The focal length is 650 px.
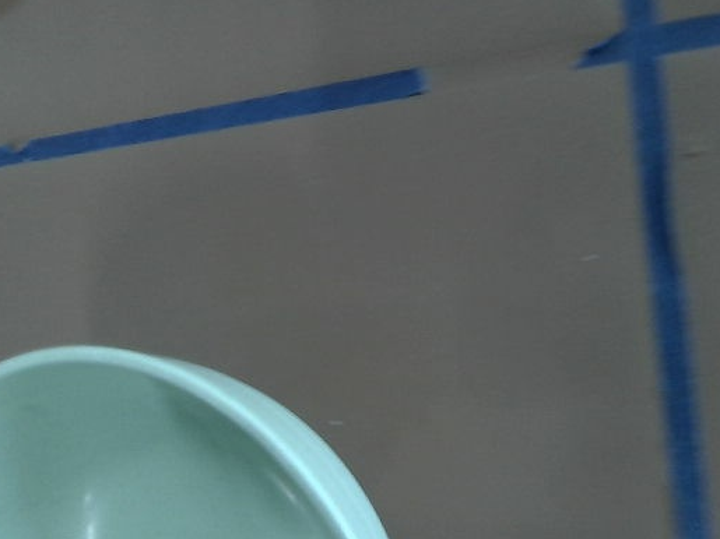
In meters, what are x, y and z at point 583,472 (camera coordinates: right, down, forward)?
(0.076, 0.069, 0.221)

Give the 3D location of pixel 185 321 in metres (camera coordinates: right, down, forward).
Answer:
(-0.073, 0.022, 0.270)

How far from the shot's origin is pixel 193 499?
0.185 metres

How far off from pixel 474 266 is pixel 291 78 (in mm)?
101

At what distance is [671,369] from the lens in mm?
211

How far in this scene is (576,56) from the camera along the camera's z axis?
0.710 ft

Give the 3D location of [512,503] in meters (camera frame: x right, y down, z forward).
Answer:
(0.054, 0.083, 0.229)

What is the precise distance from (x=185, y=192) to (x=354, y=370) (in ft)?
0.336

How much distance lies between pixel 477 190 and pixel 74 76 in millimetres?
185

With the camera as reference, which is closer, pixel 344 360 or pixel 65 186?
pixel 344 360

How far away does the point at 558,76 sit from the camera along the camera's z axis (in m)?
0.219

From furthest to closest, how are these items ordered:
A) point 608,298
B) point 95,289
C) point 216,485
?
1. point 95,289
2. point 608,298
3. point 216,485

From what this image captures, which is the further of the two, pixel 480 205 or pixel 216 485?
pixel 480 205

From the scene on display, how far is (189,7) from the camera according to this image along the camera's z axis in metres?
0.264

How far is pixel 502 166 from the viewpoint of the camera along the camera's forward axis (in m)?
0.226

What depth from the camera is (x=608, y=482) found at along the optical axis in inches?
8.60

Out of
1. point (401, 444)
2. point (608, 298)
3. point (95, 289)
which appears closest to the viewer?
point (608, 298)

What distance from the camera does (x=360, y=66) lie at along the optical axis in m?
0.241

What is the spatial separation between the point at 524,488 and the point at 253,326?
11.8 centimetres

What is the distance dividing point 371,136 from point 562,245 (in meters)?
0.079

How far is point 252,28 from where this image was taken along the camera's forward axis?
0.255 meters

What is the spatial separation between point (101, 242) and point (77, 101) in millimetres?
64

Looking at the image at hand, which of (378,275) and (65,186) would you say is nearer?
(378,275)
